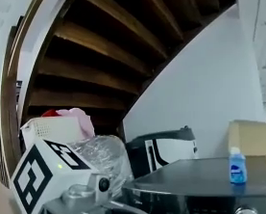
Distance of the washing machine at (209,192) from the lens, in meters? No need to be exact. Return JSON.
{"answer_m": 0.3}
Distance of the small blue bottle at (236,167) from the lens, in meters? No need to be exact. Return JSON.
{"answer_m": 0.3}
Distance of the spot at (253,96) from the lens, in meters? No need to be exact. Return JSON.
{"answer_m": 1.3}
